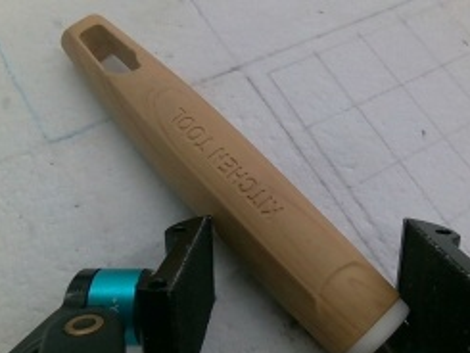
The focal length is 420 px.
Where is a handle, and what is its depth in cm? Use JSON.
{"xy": [302, 258], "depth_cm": 9.6}
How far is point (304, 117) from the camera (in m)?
0.132
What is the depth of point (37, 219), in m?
0.109
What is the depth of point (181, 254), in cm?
7.7
